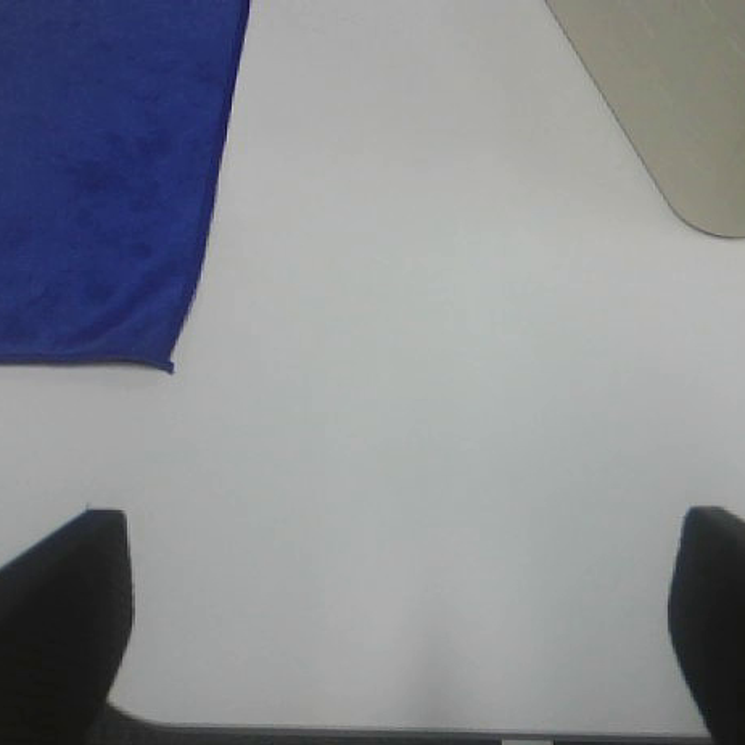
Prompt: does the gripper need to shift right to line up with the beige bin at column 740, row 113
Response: Yes.

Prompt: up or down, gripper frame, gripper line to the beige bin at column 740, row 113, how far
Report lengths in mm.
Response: Up: 44 millimeters.

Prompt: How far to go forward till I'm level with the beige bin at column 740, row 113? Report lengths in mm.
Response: 285 millimeters.

